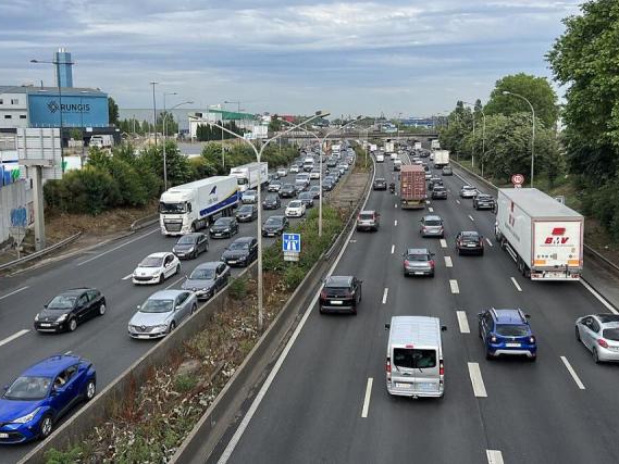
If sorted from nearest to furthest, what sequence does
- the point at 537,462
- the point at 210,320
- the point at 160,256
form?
1. the point at 537,462
2. the point at 210,320
3. the point at 160,256

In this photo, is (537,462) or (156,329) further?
(156,329)

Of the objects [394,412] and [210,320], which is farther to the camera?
[210,320]

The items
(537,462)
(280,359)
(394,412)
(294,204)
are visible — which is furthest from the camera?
(294,204)

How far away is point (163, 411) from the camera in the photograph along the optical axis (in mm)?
17746

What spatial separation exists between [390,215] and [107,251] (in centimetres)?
2530

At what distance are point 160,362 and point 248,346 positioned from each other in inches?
123

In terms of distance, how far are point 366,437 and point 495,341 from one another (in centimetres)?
716

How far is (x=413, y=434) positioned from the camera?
54.5 ft

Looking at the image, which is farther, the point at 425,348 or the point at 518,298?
the point at 518,298

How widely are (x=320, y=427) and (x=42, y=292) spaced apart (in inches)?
837

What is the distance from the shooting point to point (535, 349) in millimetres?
21804

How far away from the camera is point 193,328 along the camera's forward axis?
81.6 feet

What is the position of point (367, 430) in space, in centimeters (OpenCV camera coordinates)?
(139, 483, 1679)

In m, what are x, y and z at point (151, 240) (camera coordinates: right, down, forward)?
(-11.48, 0.63, 49.84)

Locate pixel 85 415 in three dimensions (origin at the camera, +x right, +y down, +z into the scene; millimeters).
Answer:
(-5361, 4397, 16334)

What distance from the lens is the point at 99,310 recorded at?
28651mm

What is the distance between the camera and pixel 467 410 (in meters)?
18.1

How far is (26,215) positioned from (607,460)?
45754 mm

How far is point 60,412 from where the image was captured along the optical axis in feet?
57.9

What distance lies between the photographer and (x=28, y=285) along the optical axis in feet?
116

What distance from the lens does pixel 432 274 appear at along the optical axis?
34.8m

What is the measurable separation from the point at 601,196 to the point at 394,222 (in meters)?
15.7
